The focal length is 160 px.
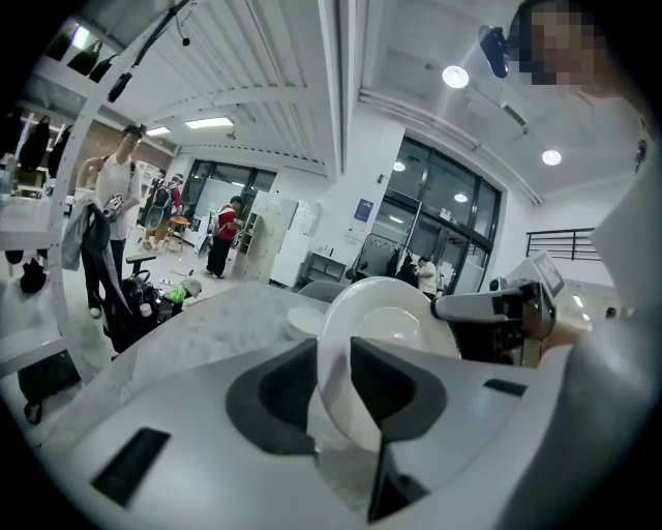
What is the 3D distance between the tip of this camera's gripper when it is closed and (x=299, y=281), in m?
3.084

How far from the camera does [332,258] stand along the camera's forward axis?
122.16 inches

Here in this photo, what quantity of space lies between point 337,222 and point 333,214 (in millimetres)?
180

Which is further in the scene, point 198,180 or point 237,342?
point 198,180

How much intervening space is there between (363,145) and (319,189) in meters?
1.521

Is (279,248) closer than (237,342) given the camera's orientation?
No

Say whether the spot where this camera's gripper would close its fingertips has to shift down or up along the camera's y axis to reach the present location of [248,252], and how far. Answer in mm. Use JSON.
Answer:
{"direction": "up", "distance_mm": 266}

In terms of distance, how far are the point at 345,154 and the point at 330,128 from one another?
0.988m

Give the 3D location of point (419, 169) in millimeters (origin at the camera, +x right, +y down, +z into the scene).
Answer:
(2248, -2437, 3375)

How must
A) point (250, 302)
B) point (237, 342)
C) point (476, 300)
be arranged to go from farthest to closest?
point (250, 302) > point (237, 342) > point (476, 300)

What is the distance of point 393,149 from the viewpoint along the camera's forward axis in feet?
10.008

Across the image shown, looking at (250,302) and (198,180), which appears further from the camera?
(198,180)

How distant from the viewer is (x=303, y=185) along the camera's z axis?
3.212 m

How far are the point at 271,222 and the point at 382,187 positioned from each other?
7.989 feet

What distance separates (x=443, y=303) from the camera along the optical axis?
0.139 m

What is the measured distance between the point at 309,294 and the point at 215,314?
0.377 metres

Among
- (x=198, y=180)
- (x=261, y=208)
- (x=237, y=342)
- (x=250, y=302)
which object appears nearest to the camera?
(x=237, y=342)

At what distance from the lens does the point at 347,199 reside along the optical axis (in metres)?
3.184

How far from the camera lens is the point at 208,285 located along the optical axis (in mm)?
2118

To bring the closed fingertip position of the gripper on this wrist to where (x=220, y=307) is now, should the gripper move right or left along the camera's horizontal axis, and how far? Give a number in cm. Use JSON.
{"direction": "left", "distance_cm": 25.1}

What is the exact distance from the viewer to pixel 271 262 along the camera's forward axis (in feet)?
9.555

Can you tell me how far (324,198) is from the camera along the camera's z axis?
126.25 inches

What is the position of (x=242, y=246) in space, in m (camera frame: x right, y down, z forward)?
(-1.811, -0.333, 2.891)

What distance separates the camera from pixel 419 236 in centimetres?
343.2

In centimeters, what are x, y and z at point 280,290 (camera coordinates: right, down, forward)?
(-18.2, 9.5, 53.1)

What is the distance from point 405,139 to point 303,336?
506.8 cm

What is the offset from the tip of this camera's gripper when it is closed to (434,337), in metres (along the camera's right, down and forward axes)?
(0.100, 0.026, 0.029)
